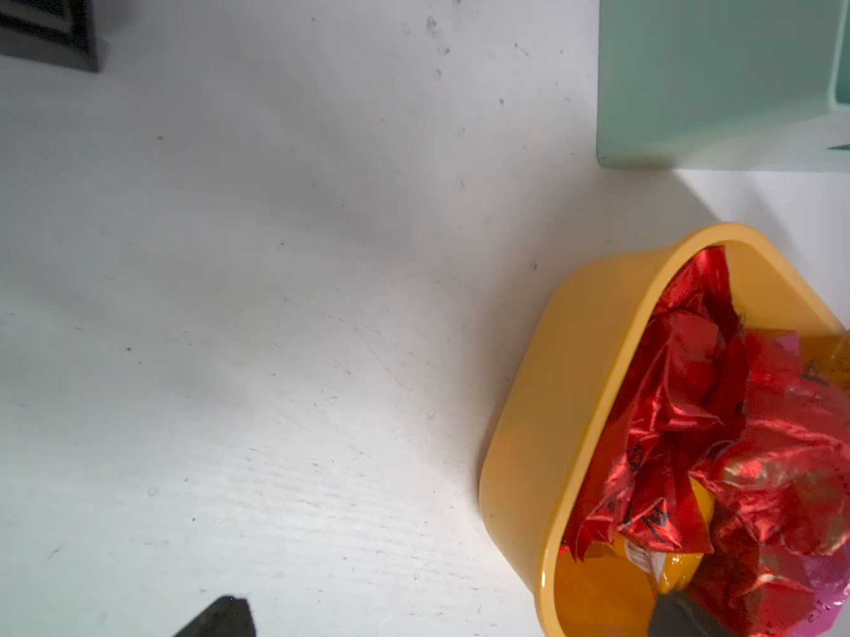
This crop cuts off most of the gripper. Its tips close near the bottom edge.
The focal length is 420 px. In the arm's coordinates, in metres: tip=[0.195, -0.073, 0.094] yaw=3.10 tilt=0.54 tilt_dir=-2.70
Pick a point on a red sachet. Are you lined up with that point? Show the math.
Red sachet: at (674, 414)
Where the gripper would land: (356, 464)
Offset right in the picture ≈ 0.081 m
Offset up in the picture ≈ 0.029 m
Picture right, in the arm's axes = (cos(yaw), sin(yaw)) = (cos(3.10), sin(3.10)) = (-0.999, 0.042)
Picture up, in the arm's axes = (-sin(yaw), cos(yaw)) = (-0.042, -0.999)
Move = offset right * picture right + offset up * picture up = 0.081 * (-0.999, 0.042) + 0.029 * (-0.042, -0.999) = (-0.082, -0.026) m
Goal = tip + move = (0.195, -0.073) + (-0.082, -0.026) = (0.113, -0.099) m
Length of the move = sqrt((-0.082)^2 + (-0.026)^2) = 0.086 m
Lined up (within 0.02 m)? 0.086 >= 0.02, so no
